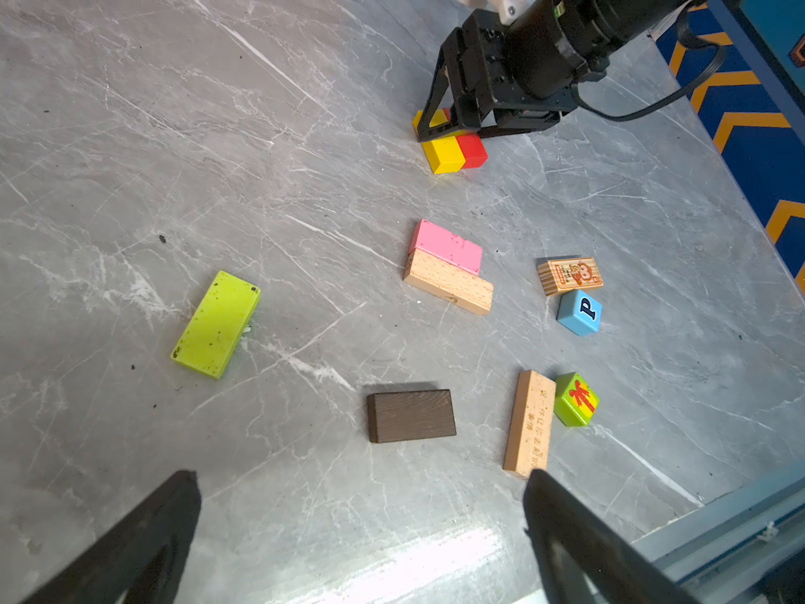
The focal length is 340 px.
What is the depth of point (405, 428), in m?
0.23
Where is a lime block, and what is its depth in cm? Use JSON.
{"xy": [216, 323], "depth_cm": 21.5}
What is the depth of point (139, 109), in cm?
26.4
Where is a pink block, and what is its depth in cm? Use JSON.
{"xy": [447, 245], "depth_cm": 29.0}
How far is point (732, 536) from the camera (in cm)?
30.8
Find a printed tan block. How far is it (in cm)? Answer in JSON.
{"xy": [569, 275], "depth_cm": 32.0}
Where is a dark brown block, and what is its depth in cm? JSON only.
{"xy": [410, 416], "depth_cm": 23.2}
